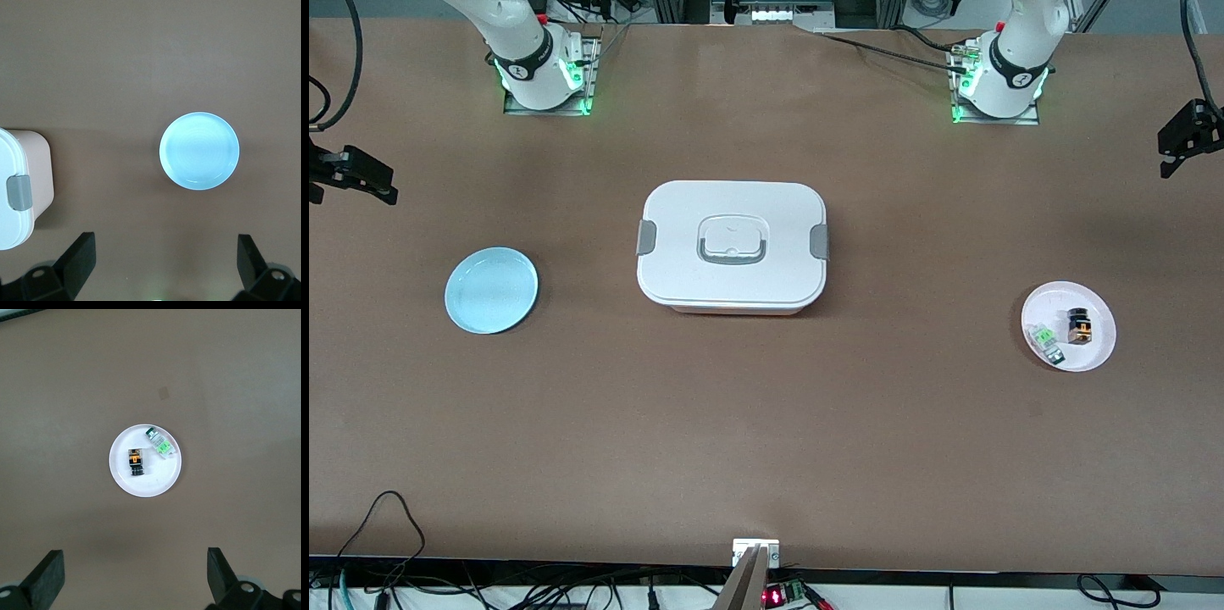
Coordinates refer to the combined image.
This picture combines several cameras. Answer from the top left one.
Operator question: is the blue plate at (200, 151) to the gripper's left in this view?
No.
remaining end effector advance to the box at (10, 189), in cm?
About 26.3cm.
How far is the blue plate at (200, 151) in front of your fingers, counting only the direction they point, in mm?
About 419mm.
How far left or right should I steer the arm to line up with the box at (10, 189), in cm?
29.5cm to the left.
